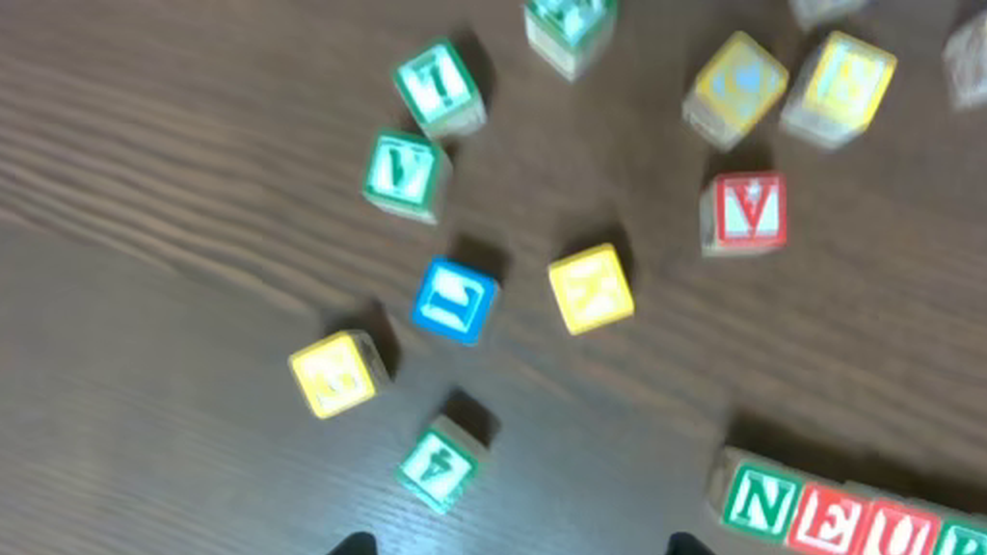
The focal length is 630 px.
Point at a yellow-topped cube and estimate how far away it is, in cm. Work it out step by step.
Location: (588, 276)
Edges: (578, 253), (603, 324)
Size in the image = √((603 − 578)² + (324 − 253)²) = 75 px
True size ≈ 3.3 cm
Depth = focal length × true size / size in the image = 630 × 3.3 / 75 = 27.7 cm
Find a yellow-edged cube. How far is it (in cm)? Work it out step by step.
Location: (849, 70)
Edges: (801, 75), (876, 109)
Size in the image = √((876 − 801)² + (109 − 75)²) = 82 px
True size ≈ 3.4 cm
Depth = focal length × true size / size in the image = 630 × 3.4 / 82 = 26.1 cm
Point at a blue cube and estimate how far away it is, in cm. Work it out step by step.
Location: (459, 290)
Edges: (421, 288), (487, 315)
Size in the image = √((487 − 421)² + (315 − 288)²) = 71 px
True size ≈ 3.2 cm
Depth = focal length × true size / size in the image = 630 × 3.2 / 71 = 28.4 cm
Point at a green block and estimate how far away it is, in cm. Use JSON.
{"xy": [968, 550], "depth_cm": 26.7}
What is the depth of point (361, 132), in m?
0.308
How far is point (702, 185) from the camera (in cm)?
29.8
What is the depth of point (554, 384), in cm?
30.6
